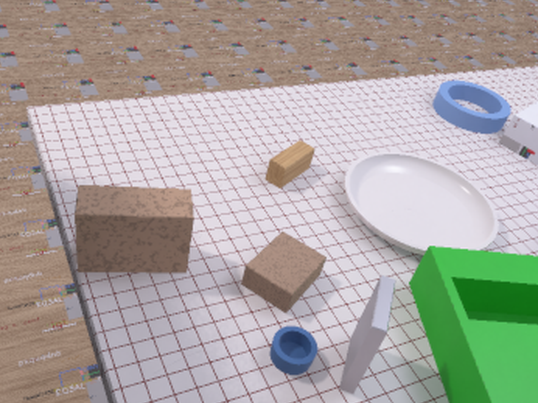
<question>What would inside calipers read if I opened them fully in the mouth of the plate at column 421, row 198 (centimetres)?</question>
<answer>16 cm</answer>
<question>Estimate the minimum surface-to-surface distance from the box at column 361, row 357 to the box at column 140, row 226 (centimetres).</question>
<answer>15 cm</answer>
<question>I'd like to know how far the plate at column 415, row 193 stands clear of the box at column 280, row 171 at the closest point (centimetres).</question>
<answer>4 cm</answer>
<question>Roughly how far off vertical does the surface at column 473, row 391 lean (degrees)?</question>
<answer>0 degrees</answer>
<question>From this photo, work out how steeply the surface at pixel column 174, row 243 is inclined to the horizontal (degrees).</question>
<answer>90 degrees</answer>
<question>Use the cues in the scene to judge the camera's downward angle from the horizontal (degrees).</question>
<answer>39 degrees</answer>
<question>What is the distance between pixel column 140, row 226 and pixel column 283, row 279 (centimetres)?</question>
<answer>12 cm</answer>
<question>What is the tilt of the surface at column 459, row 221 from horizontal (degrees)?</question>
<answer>0 degrees</answer>
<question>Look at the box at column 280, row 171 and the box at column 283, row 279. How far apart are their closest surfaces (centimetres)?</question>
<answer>9 cm</answer>
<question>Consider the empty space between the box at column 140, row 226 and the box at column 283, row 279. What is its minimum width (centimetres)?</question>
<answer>5 cm</answer>
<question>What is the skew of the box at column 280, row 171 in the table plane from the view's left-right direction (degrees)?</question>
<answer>53 degrees</answer>
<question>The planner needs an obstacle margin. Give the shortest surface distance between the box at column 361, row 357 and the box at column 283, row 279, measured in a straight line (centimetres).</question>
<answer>5 cm</answer>
